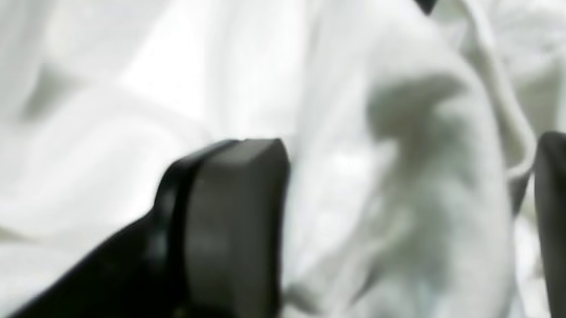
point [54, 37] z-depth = 0.149 metres
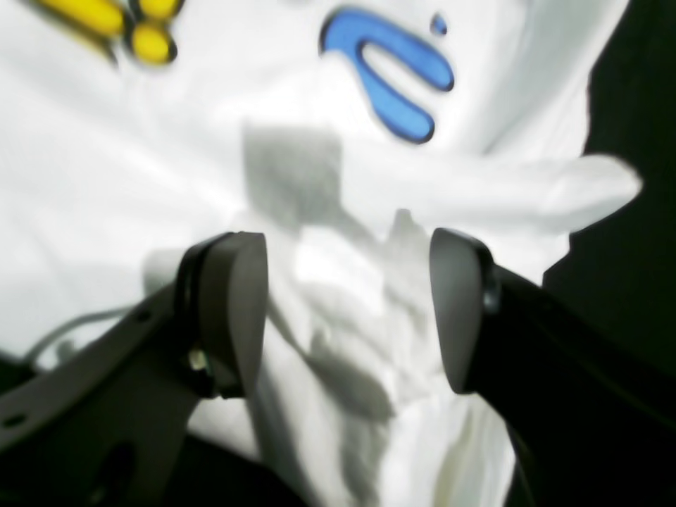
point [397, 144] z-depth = 0.193 metres
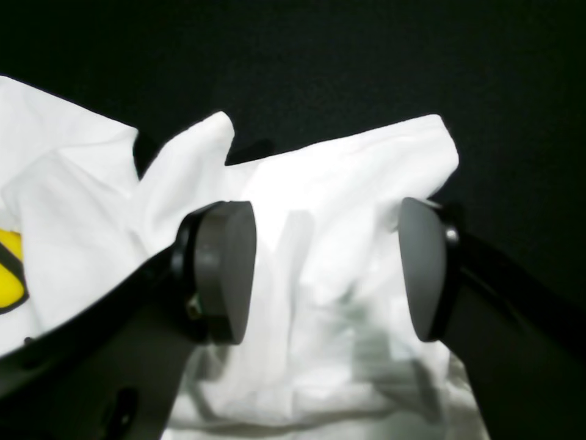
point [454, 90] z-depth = 0.187 metres
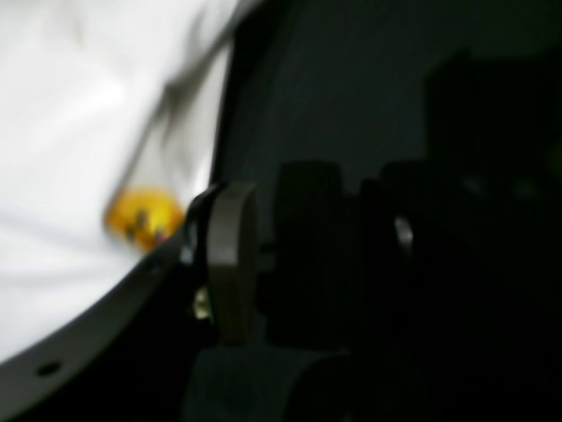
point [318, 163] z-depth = 0.141 metres
